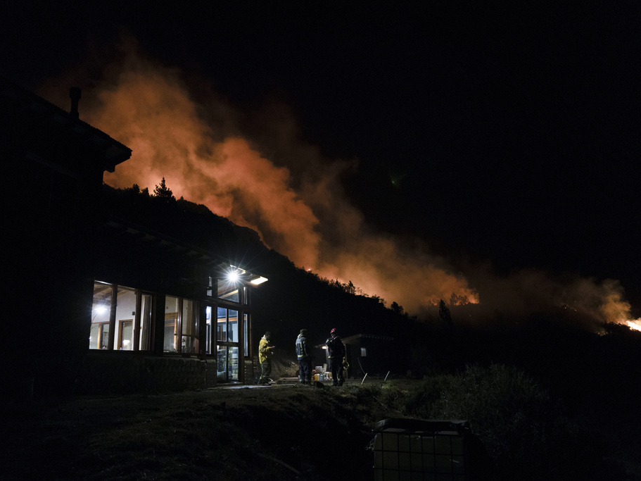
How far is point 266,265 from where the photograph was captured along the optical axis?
41.9 metres

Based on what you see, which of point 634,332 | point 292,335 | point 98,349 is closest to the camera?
point 98,349

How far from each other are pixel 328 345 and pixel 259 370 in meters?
4.65

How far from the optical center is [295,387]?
13073 mm

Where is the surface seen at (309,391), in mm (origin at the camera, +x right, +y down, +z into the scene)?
(-333, 4835, 11987)

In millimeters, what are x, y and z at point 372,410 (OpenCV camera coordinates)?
(1786, 5842, 12808)

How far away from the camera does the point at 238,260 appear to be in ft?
131

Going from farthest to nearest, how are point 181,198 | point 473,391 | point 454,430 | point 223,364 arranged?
1. point 181,198
2. point 223,364
3. point 473,391
4. point 454,430

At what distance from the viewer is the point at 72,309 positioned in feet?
32.1

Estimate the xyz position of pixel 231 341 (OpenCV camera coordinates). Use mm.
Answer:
(-3771, 4297, 15989)

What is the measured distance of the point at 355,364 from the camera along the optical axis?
109 ft

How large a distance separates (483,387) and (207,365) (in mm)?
9852

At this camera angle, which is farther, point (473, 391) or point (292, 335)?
point (292, 335)

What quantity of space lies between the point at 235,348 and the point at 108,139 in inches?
378

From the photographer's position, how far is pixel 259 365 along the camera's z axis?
18119mm

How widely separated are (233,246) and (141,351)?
30541mm

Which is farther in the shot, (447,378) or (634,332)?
(634,332)

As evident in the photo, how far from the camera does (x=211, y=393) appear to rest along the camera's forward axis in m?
11.4

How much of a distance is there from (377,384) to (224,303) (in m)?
8.09

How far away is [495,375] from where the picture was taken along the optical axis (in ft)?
43.1

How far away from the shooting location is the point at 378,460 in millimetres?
3406

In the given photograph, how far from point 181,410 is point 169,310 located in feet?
22.0

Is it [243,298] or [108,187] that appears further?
[108,187]
